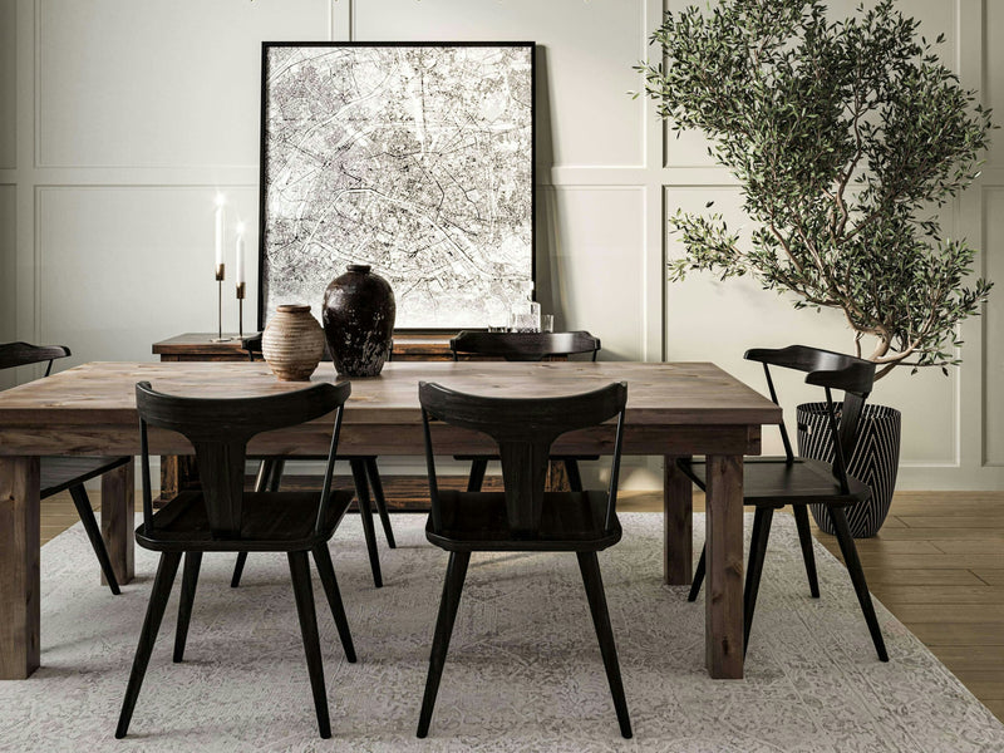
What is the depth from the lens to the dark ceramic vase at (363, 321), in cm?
287.1
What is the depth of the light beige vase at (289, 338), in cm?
274.8
